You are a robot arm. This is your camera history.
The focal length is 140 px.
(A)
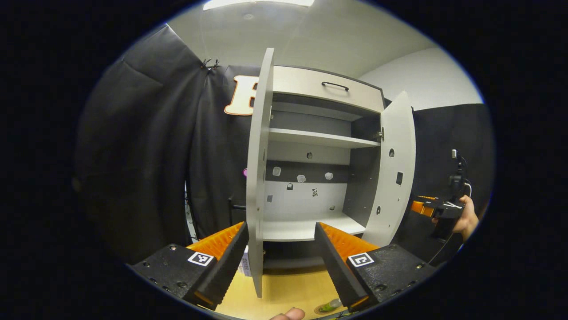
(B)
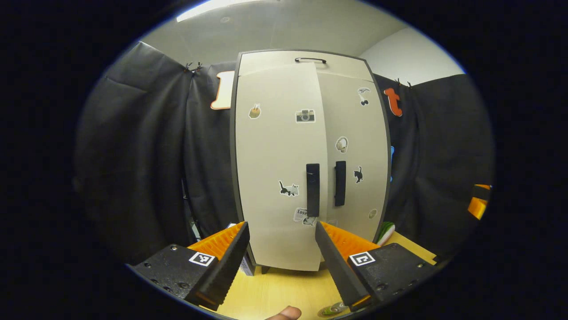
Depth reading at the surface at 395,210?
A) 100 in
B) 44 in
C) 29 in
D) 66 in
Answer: C
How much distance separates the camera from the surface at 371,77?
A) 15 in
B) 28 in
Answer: A
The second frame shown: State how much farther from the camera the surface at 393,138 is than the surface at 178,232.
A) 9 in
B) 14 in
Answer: A
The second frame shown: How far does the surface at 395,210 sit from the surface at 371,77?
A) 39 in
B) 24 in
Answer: A
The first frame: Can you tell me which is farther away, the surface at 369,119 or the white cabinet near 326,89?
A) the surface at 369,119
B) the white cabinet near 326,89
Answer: A
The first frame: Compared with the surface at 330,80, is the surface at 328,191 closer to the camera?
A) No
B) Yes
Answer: A
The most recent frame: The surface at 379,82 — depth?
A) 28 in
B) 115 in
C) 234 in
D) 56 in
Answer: A
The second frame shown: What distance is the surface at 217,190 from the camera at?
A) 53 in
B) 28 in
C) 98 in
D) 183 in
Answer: B
